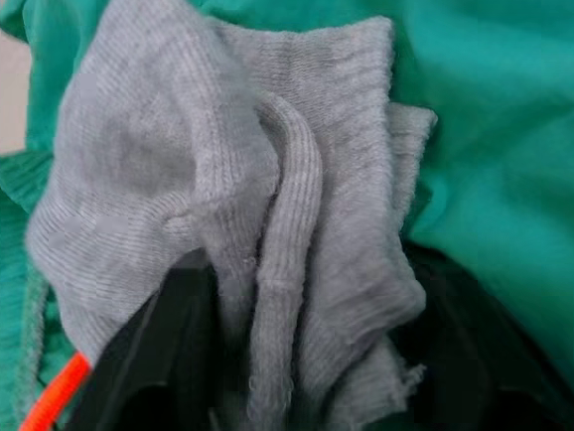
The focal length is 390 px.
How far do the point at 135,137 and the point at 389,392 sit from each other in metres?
0.074

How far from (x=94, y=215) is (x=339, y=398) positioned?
70 mm

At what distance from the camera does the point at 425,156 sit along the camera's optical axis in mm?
84

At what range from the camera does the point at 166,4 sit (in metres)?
0.081

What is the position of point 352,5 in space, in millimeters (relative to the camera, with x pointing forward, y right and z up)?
(85, 14, 46)

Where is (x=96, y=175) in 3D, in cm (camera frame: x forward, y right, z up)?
(9.6, -4.7, 1.0)

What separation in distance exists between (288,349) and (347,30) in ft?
0.231

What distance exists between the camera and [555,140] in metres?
0.065

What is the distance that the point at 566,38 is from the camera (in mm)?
66

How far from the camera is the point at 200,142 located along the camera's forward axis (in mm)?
73

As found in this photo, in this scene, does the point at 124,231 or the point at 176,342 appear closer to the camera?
the point at 176,342

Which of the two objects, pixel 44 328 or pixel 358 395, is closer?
pixel 358 395

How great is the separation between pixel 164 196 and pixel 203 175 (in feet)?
0.069

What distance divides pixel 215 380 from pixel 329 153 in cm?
5.1

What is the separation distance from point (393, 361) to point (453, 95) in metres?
0.049

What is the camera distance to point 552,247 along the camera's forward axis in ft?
0.228

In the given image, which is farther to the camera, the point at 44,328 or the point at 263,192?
the point at 44,328

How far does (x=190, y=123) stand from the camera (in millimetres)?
76

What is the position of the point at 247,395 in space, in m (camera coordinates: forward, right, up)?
(0.073, -0.007, -0.034)

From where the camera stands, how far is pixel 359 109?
82 mm

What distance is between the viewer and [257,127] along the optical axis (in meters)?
0.079
